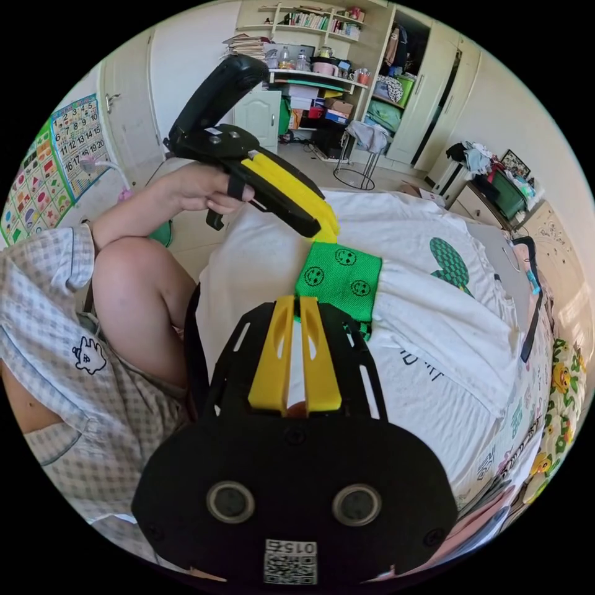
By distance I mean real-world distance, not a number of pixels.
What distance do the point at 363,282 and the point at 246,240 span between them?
6.50 inches

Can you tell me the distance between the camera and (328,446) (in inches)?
1.62

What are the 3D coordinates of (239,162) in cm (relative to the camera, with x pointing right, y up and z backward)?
(-5.0, 11.8, -11.6)

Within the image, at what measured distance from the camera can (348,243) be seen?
0.829 feet

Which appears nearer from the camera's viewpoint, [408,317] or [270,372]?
[270,372]

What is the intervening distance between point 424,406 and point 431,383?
0.107 ft

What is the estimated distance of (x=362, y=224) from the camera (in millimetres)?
284

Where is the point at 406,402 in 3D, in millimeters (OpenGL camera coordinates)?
(131, -122, -166)

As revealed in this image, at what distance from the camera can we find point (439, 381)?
0.180m

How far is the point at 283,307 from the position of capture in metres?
0.106

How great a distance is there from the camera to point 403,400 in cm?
16.7

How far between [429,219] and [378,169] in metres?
1.955

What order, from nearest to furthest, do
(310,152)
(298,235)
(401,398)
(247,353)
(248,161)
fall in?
(247,353) < (248,161) < (401,398) < (298,235) < (310,152)

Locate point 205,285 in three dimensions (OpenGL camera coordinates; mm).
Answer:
(-121, 21, -208)

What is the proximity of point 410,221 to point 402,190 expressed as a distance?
146.7cm

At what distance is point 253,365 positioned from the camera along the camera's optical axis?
0.235ft

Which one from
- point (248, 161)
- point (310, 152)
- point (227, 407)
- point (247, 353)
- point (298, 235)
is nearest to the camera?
point (227, 407)

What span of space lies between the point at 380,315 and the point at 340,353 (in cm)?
14.7

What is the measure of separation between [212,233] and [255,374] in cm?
107.4

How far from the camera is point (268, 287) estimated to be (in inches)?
7.98

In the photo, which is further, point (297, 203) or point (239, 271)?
point (239, 271)

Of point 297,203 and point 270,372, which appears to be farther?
point 297,203

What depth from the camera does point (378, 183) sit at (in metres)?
1.437
